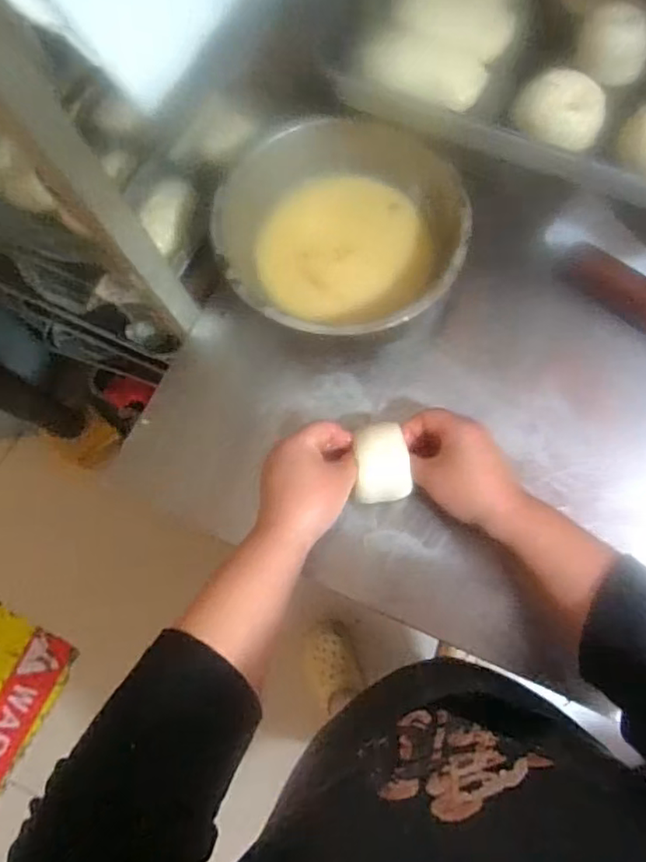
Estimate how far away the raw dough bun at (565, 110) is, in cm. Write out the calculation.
Opposite edges: (513, 110), (606, 110)
Actual size ≈ 7.8 cm
Size in the image = 606 - 513 = 93 px
Focal length ≈ 570 px
Depth = focal length × actual size / size in the image = 570 × 7.8 / 93 = 47.8 cm
